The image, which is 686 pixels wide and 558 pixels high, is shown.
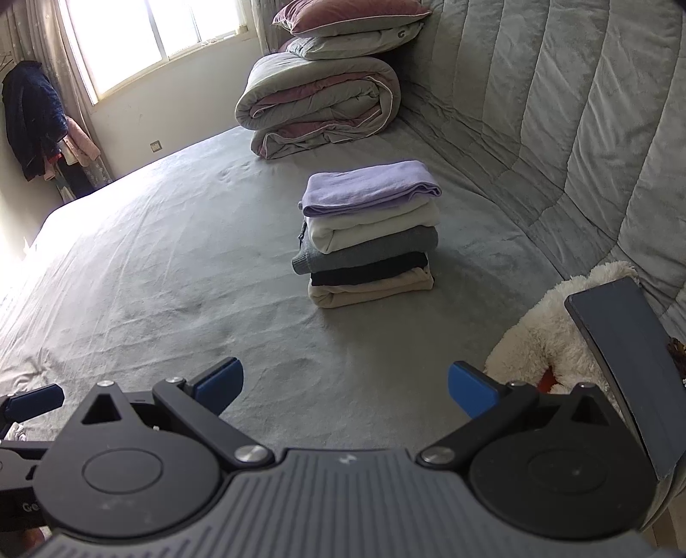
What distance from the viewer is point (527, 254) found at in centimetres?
47.1

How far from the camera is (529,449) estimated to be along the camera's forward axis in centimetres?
5.2

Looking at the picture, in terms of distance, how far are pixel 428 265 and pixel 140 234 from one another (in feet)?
2.74

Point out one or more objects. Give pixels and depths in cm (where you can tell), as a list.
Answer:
- dark flat board (626, 365)
- lilac garment (369, 189): 38.9 cm
- white plush toy (549, 335): 32.6 cm

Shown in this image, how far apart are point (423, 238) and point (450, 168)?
355mm

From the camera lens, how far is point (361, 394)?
15.72 inches

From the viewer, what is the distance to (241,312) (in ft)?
1.75

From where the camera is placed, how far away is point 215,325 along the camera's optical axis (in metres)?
0.52

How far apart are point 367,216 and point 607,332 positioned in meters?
0.33

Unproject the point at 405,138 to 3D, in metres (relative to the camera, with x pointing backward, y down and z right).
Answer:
(-0.846, -0.423, 0.174)

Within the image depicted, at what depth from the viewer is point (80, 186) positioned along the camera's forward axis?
1902mm

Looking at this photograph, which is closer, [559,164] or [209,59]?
[559,164]

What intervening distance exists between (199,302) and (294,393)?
28.4 cm

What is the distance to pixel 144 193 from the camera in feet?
3.40

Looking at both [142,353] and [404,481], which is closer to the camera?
[404,481]

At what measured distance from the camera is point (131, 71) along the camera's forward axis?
1668 millimetres

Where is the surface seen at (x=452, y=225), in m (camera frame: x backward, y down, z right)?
(-0.563, -0.109, 0.199)

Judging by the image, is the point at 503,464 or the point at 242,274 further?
the point at 242,274
